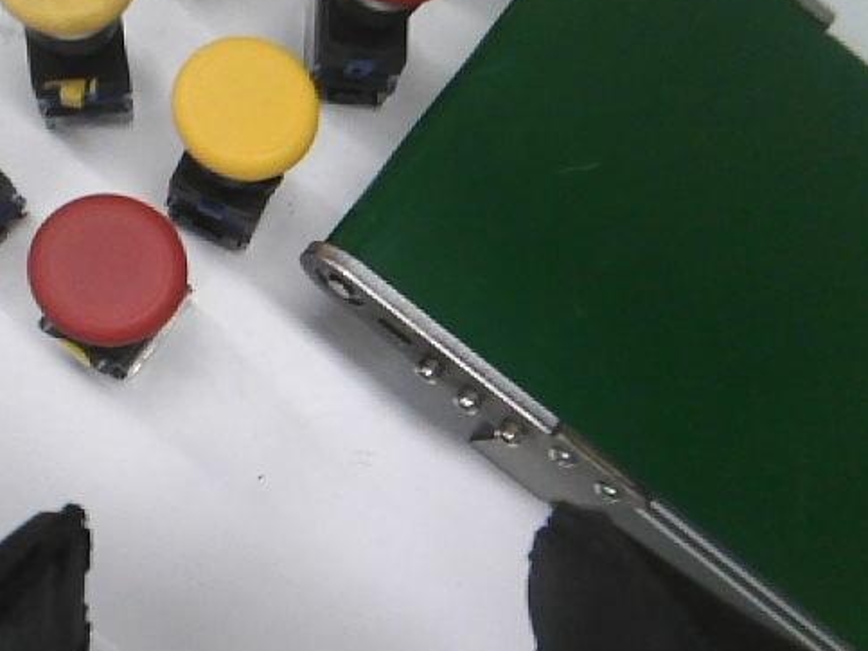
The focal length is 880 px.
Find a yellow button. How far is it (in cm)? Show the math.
Position in the image: (245, 103)
Edge pixels: (173, 109), (318, 109)
Size in the image = 318 - 173 = 145 px
Real size ≈ 3.8 cm
Depth = focal length · real size / size in the image = 880 · 3.8 / 145 = 23.1 cm
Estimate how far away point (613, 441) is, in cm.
23.8
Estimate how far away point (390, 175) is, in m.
0.241
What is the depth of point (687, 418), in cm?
24.3
